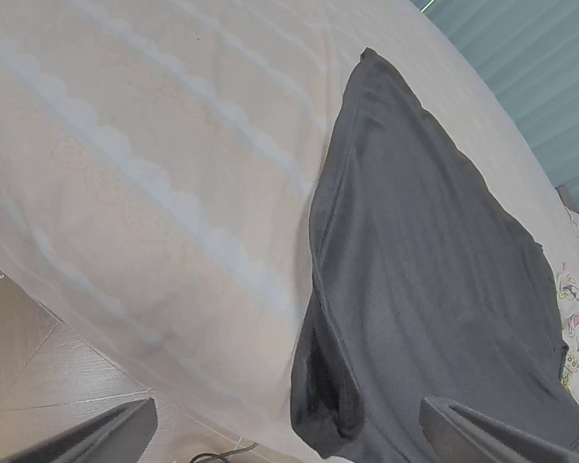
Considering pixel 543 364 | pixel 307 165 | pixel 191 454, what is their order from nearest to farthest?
pixel 307 165 < pixel 543 364 < pixel 191 454

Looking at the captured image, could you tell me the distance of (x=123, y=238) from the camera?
13.2 centimetres

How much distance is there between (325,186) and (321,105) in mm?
98

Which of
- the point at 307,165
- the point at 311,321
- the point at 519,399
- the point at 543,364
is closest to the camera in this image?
the point at 311,321

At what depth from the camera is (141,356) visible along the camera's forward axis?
0.155 m

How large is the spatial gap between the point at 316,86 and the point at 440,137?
193 millimetres

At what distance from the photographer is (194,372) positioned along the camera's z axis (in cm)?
15.1

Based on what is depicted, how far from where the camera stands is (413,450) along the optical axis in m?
0.160

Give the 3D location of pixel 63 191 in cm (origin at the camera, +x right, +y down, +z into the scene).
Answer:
(-11.6, -2.3, 12.5)

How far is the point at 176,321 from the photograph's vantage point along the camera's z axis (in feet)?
0.461

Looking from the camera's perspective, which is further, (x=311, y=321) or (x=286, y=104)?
(x=286, y=104)

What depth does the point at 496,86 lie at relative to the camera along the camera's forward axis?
1.279 meters

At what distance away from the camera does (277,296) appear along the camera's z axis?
6.13 inches

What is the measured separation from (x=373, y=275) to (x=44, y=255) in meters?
0.205

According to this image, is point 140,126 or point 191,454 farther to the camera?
point 191,454

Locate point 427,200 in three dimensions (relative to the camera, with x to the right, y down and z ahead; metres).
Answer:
(0.136, -0.033, 0.271)

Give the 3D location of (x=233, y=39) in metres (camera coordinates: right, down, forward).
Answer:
(-0.048, -0.170, 0.229)

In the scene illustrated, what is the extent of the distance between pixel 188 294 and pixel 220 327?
24mm

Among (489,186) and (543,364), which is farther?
(489,186)

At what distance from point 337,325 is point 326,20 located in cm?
38.9

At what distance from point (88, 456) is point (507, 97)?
1915mm

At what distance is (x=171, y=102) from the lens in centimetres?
16.7

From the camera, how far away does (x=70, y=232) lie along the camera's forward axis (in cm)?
12.7
